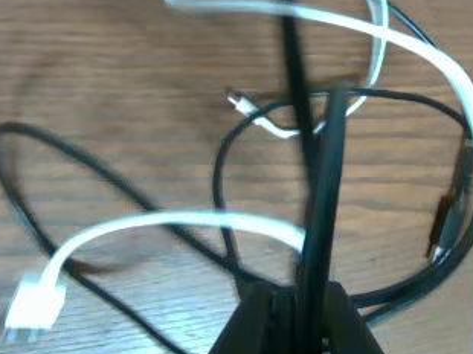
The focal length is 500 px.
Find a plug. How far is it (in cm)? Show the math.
Position in the image: (40, 296)
Opposite edges: (11, 304), (53, 322)
Size in pixels = √((53 - 11)² + (322 - 304)²) = 46 px
Real size ≈ 2.3 cm
Distance = focal length · real size / size in pixels = 500 · 2.3 / 46 = 25.0 cm
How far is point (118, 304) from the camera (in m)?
0.267
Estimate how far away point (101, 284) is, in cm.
26.5
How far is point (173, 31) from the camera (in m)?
0.279
